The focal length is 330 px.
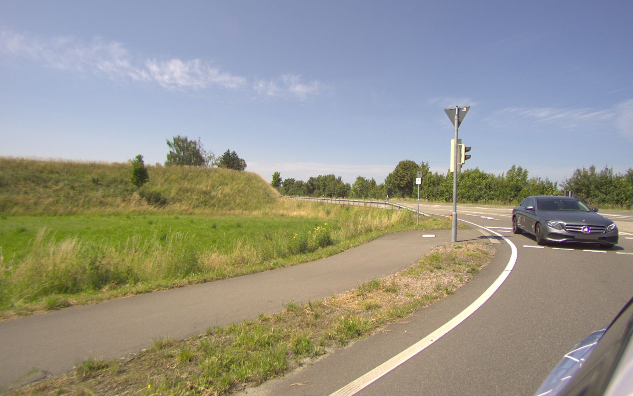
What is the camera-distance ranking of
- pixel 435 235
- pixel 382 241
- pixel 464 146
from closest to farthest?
pixel 464 146, pixel 382 241, pixel 435 235

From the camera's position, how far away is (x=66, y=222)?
90.5 feet

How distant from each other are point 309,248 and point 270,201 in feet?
153

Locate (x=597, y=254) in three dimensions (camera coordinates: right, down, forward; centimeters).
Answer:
(715, 146, 820)

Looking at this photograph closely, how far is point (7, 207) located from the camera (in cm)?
3247

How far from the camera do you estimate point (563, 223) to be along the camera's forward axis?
9.52 m

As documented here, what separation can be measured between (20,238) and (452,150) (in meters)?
21.4

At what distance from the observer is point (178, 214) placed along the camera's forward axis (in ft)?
136

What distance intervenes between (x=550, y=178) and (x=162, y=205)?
51720mm

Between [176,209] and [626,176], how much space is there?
51.9 meters

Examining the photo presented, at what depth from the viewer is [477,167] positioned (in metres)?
54.9

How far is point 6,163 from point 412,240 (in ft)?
153

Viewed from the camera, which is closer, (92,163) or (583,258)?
(583,258)

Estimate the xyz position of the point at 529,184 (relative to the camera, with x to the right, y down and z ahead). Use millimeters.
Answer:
(29827, -1325, 44834)

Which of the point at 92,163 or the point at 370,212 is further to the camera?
the point at 92,163

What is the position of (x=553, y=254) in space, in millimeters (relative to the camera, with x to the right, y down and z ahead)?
(6139, 1473, 8320)

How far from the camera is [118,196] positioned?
4018 centimetres

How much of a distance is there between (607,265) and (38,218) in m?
38.8

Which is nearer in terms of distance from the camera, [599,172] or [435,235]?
[435,235]

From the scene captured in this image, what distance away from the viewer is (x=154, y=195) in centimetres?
4307

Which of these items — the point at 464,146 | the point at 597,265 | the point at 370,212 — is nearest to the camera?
the point at 597,265

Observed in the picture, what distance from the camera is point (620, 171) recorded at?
3419 centimetres

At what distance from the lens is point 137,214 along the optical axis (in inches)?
1500
